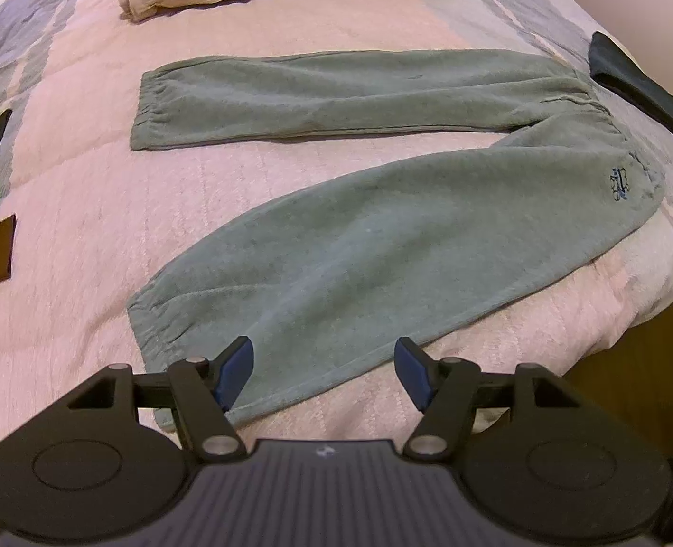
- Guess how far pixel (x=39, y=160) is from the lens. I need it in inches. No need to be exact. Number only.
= 15
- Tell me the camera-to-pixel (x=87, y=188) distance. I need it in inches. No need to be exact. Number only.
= 14
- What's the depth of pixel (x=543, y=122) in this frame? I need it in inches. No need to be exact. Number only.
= 16
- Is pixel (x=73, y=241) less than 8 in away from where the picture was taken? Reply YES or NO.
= NO
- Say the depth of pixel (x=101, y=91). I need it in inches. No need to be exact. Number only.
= 17
